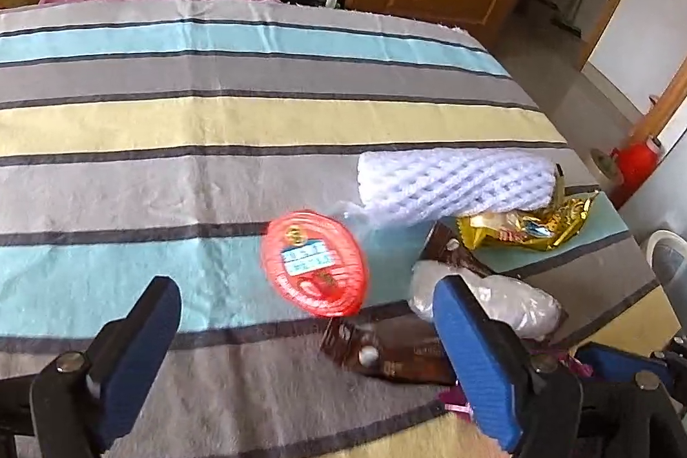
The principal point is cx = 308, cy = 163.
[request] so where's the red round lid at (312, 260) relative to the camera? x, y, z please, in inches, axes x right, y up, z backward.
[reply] [0.1, -1.3, -5.8]
